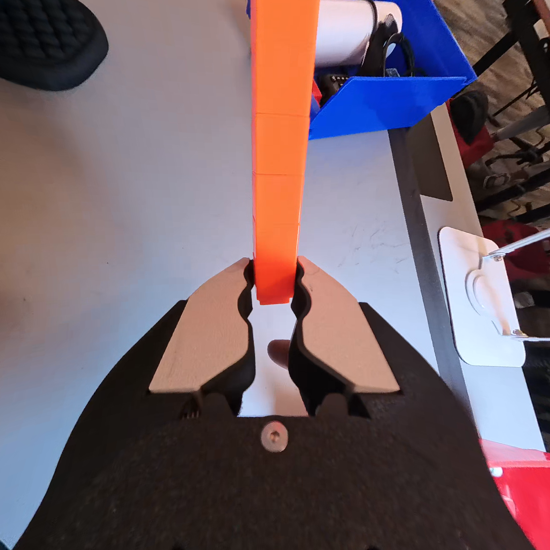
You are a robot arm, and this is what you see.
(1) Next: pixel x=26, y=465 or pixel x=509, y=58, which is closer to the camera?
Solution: pixel x=26, y=465
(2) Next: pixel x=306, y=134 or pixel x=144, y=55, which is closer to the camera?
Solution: pixel x=306, y=134
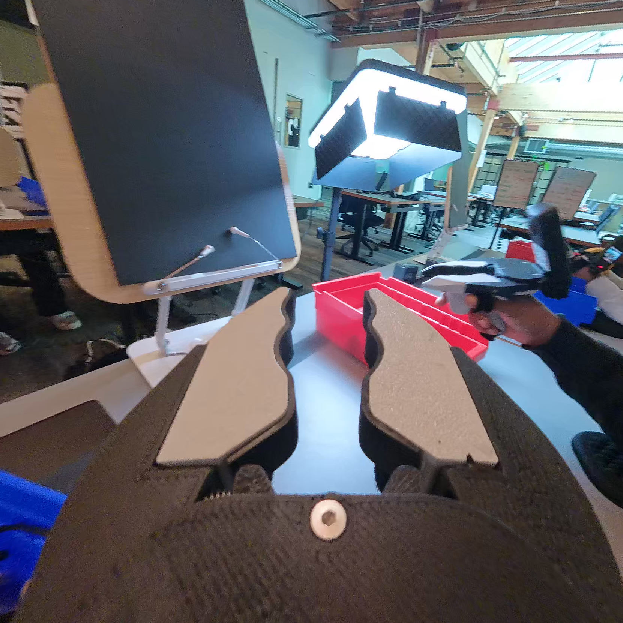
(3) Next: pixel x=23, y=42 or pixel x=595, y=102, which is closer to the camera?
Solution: pixel x=23, y=42
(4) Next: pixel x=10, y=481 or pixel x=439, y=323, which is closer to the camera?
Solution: pixel x=10, y=481
